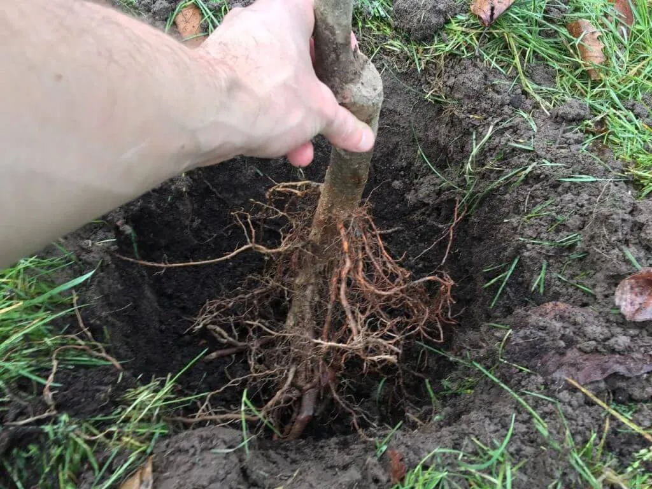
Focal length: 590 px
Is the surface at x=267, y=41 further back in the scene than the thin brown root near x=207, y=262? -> no
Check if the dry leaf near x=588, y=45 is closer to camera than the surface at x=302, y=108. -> no
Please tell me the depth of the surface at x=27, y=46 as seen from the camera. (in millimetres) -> 286 mm
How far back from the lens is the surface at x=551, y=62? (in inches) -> 23.0 in
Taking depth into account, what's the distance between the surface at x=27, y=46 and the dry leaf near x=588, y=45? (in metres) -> 0.516 m
